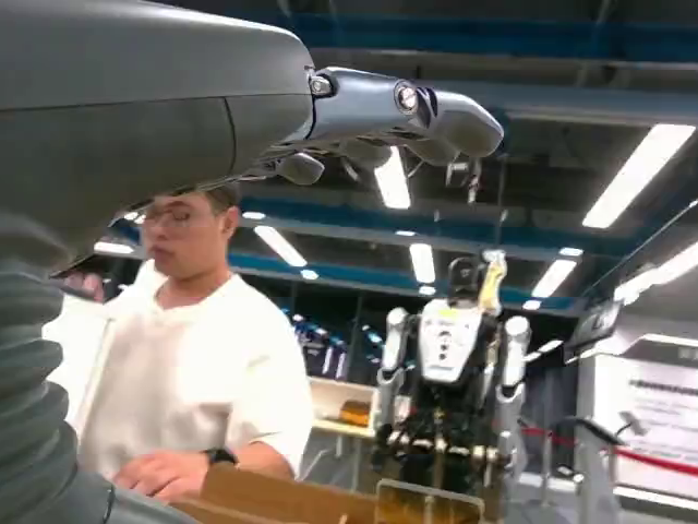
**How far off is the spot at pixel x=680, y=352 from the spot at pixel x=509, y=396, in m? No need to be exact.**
Estimated: 4.39 metres.

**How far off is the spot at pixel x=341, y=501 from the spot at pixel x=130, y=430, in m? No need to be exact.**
Estimated: 0.68 metres.

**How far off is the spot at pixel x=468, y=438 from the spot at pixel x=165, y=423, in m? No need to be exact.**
Estimated: 1.45 metres.

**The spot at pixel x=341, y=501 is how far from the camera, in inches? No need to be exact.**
Roughly 11 inches.

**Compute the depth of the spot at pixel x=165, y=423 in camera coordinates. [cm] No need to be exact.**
The camera is 82 centimetres from the spot at pixel x=165, y=423.

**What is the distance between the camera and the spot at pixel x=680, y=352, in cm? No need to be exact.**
Depth: 499 centimetres.

